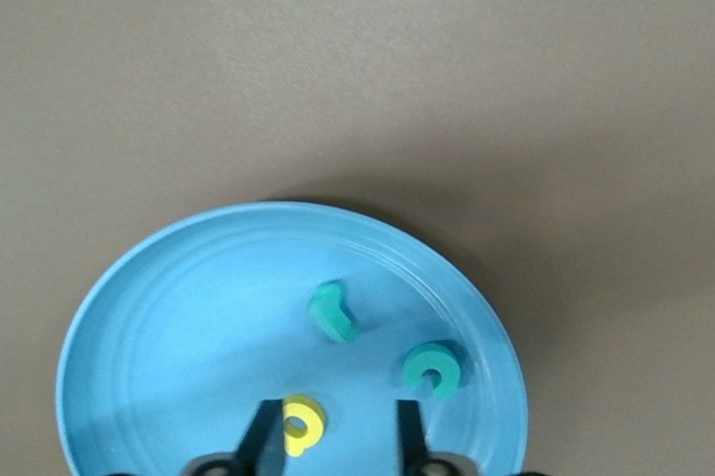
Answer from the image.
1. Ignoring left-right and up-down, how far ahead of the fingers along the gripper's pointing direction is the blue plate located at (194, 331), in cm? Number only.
6.4
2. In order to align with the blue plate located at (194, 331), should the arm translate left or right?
left
